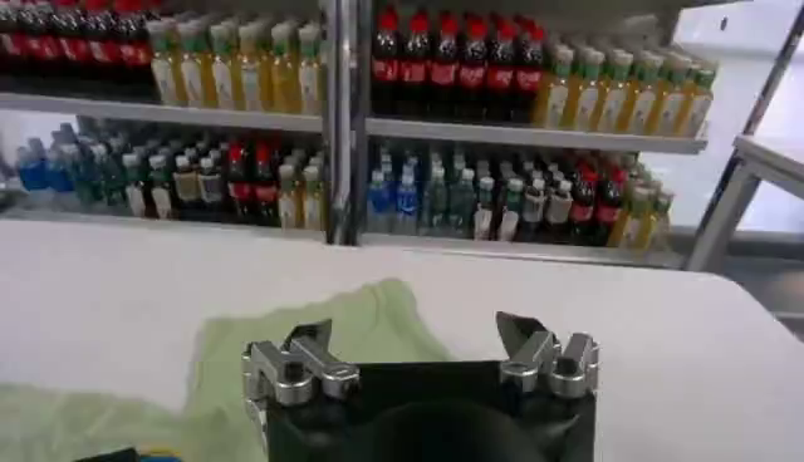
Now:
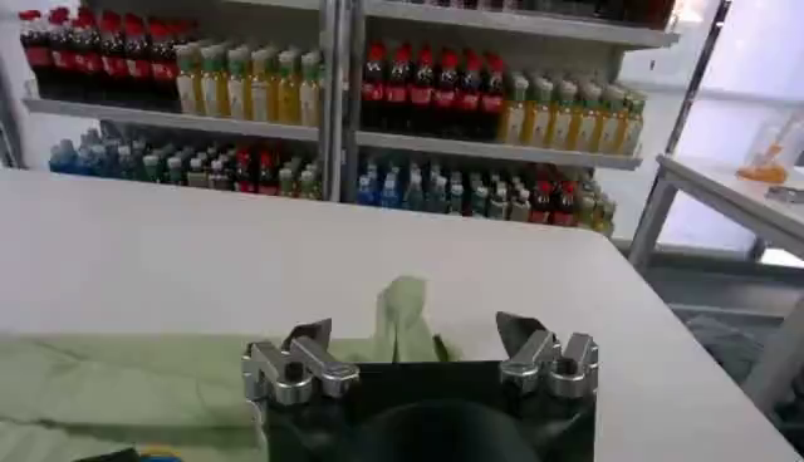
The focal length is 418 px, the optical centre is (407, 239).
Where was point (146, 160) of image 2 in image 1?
[126, 159]
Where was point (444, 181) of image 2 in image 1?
[470, 174]
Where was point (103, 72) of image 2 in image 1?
[64, 57]
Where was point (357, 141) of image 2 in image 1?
[368, 130]
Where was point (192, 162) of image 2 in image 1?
[179, 161]
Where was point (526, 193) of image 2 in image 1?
[568, 185]
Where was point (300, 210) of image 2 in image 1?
[299, 262]
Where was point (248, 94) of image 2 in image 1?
[237, 79]
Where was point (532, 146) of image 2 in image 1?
[575, 129]
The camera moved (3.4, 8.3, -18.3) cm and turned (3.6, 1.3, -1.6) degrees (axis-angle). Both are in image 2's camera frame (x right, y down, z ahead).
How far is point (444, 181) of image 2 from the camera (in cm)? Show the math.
Match in image 1: (470, 174)
Lens distortion: small
Without the rotation = (470, 174) rotated by (-3.6, -1.3, 1.6) degrees = (461, 202)
Disparity in y = 202 - 181 = 21 px
Pixels from centre = 202 - 239 = -37 px
Depth = (focal length * move down - pixels from centre * move ahead) / disparity = (418 * 8.3 - (-37) * (-18.3)) / 21 = (3469.4 - 677.1) / 21 = 2792.3 / 21 = 133.0 cm
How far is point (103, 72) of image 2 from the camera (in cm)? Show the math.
Match in image 1: (64, 57)
Lens distortion: small
Without the rotation = (64, 57) rotated by (-3.6, -1.3, 1.6) degrees = (62, 75)
Disparity in x = 62 - 103 = -41 px
Pixels from centre = 62 - 407 = -345 px
Depth = (focal length * move right - pixels from centre * move ahead) / disparity = (418 * 3.4 - (-345) * (-18.3)) / (-41) = (1421.2 - 6313.5) / (-41) = -4892.3 / (-41) = 119.3 cm
